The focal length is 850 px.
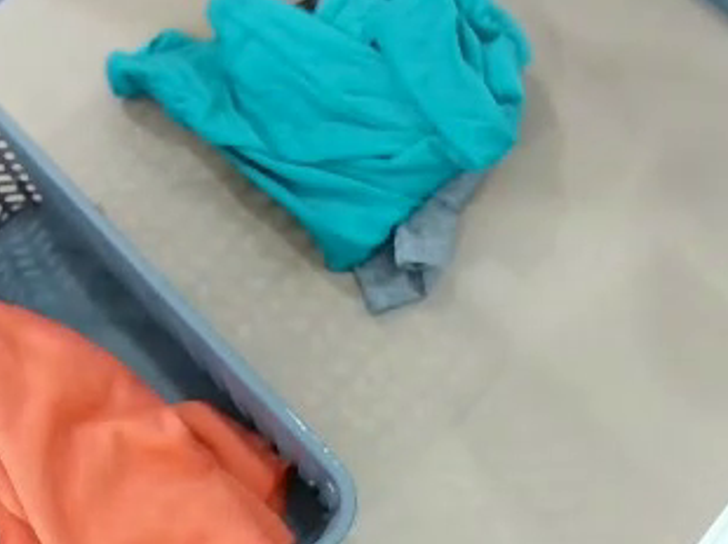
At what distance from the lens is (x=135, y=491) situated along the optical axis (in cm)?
38.0

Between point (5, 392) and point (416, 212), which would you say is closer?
point (5, 392)

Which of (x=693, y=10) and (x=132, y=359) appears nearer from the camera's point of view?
(x=132, y=359)

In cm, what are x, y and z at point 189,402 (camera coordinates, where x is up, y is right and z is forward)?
(-6.8, -9.2, 43.7)

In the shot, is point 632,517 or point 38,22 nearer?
point 632,517

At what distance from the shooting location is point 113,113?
542mm

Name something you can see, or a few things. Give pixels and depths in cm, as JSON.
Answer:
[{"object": "orange-red garment", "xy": [97, 505], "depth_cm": 37.0}, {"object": "teal-green garment", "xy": [365, 92], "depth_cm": 48.2}, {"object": "grey garment", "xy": [421, 261], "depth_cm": 48.2}]

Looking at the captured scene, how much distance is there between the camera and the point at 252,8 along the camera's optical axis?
1.693 feet

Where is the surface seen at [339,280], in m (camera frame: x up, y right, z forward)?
(-0.005, -0.014, 0.507)

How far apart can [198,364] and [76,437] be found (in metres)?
0.107

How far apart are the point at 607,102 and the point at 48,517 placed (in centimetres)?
43.2

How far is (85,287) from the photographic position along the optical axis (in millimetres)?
496

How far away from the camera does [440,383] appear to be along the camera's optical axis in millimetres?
489

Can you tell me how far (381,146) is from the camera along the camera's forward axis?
47.2 centimetres

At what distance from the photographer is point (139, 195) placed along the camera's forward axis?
522 mm

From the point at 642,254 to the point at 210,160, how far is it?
10.93 inches

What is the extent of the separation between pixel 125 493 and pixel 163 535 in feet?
0.089

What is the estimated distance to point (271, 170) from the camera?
49.0 cm
